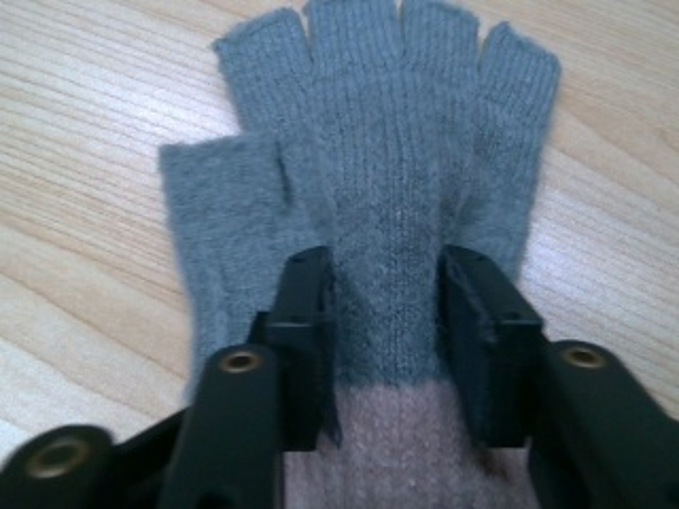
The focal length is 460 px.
[request] The point at (633, 160) and the point at (493, 459): which one is nearer to the camera?
[reply] Pretty sure it's the point at (493, 459).
[request] Going by depth from the camera, is the point at (211, 83) the nearer one relative to the point at (363, 459)?
[reply] no
[request] Distance of the point at (166, 96) from the lens?
[reply] I'd estimate 134 mm.
[request] Please report the distance between the lens and the point at (35, 162).
[reply] That's 128 mm.
